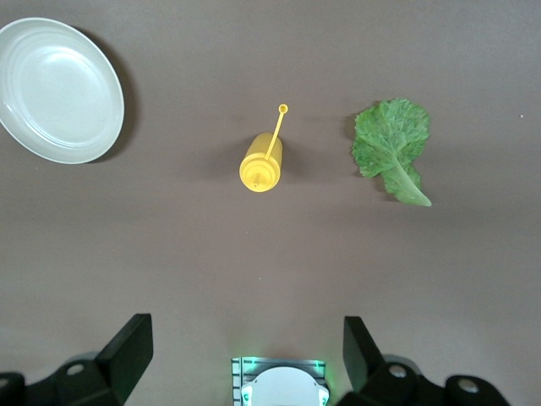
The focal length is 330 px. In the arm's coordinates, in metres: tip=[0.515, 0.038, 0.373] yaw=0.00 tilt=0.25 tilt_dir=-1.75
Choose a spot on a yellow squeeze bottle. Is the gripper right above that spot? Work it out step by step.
Yellow squeeze bottle: pixel (262, 162)
Where the gripper would land: (269, 187)
Gap right in the image ≈ -0.007 m
Gap up in the image ≈ 0.029 m
Image right, in the arm's axes = (cos(yaw), sin(yaw)) = (cos(0.00), sin(0.00)) = (1.000, 0.000)
Image up, in the arm's axes = (-sin(yaw), cos(yaw)) = (0.000, 1.000)
Move = gap right × image right + gap up × image up = -0.007 × (1.000, 0.000) + 0.029 × (0.000, 1.000) = (-0.007, 0.029) m
Goal = tip + move = (0.515, 0.038) + (-0.007, 0.029) = (0.508, 0.067) m
Distance to move = √((-0.007)² + 0.029²) = 0.030 m
Lined up (within 0.02 m)? 0.030 ≥ 0.02, so no
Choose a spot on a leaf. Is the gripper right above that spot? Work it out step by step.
Leaf: pixel (391, 130)
Where the gripper would land: (269, 187)
Gap right in the image ≈ 0.173 m
Gap up in the image ≈ 0.045 m
Image right, in the arm's axes = (cos(yaw), sin(yaw)) = (cos(0.00), sin(0.00)) = (1.000, 0.000)
Image up, in the arm's axes = (-sin(yaw), cos(yaw)) = (0.000, 1.000)
Move = gap right × image right + gap up × image up = 0.173 × (1.000, 0.000) + 0.045 × (0.000, 1.000) = (0.173, 0.045) m
Goal = tip + move = (0.515, 0.038) + (0.173, 0.045) = (0.688, 0.083) m
Distance to move = √(0.173² + 0.045²) = 0.179 m
Lined up (within 0.02 m)? 0.179 ≥ 0.02, so no
